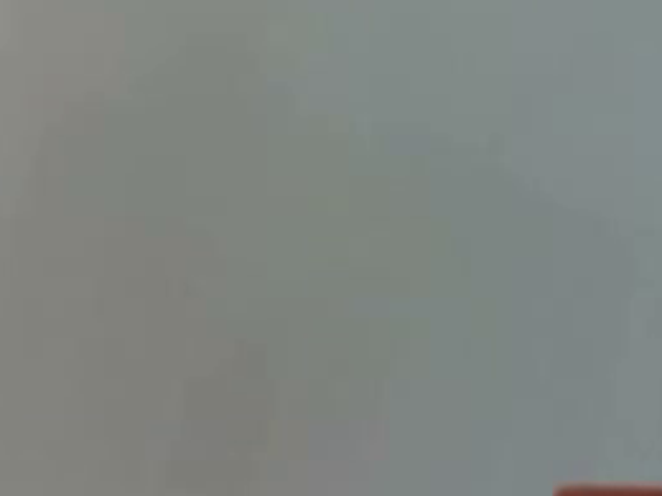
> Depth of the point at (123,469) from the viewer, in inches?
13.4
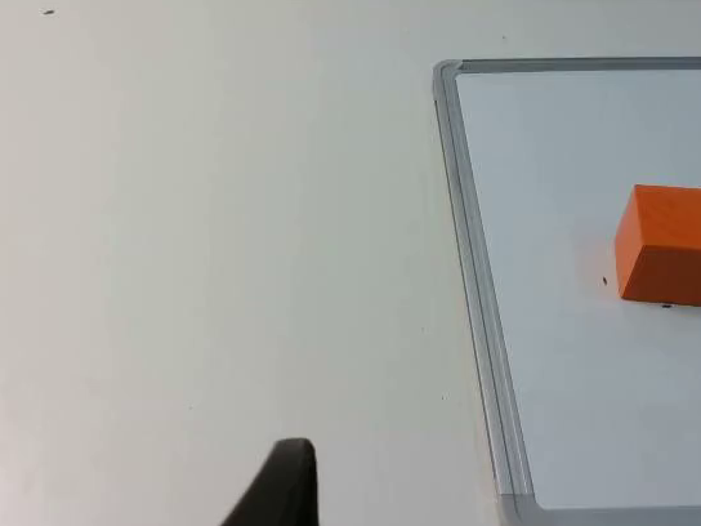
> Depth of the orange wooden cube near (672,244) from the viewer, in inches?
17.1
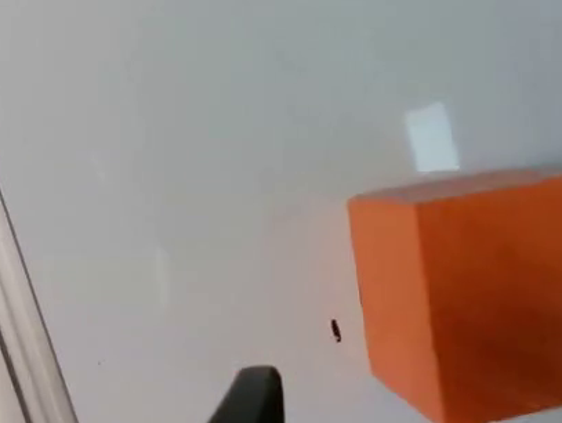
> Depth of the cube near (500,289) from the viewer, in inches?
7.0
